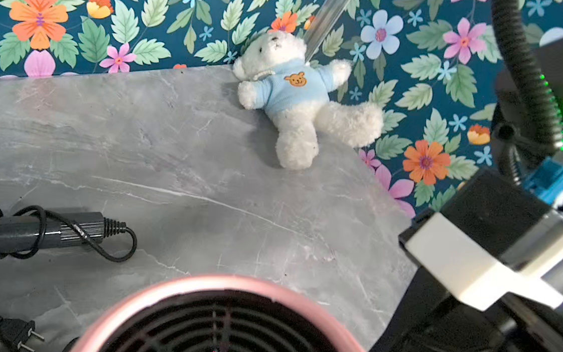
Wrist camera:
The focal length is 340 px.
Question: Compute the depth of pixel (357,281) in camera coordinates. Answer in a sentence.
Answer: In this image, the depth of pixel (357,281) is roughly 55.3 cm.

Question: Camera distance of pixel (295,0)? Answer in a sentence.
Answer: The camera is separated from pixel (295,0) by 71.4 cm.

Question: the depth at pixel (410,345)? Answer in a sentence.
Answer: The camera sees pixel (410,345) at a depth of 20.6 cm.

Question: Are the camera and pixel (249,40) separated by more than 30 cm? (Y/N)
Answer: Y

